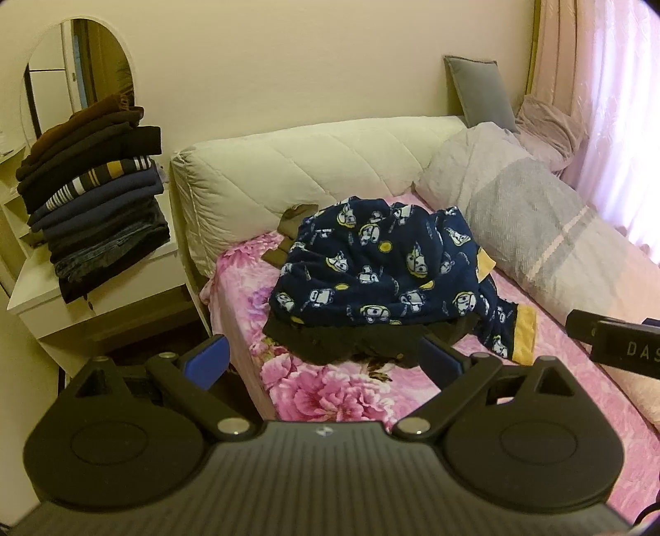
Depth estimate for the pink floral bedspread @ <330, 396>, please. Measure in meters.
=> Estimated at 0.586 meters.
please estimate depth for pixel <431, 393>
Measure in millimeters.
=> Looks like 583 millimeters.
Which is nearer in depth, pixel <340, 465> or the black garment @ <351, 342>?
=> Pixel <340, 465>, it seems.
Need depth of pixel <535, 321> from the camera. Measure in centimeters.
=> It's 70.7 centimeters away.
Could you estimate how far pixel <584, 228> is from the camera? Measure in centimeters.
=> Pixel <584, 228> sits about 83.8 centimeters away.
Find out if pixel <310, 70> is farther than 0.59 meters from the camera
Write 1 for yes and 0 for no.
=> 1
